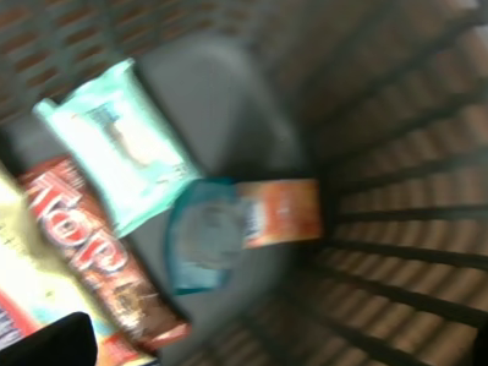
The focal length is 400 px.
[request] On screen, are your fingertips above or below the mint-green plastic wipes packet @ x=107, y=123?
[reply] Below
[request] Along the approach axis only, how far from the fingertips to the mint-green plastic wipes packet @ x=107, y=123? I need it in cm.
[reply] 22.8 centimetres
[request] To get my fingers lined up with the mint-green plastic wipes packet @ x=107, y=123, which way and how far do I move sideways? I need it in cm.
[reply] Left 13.6 centimetres
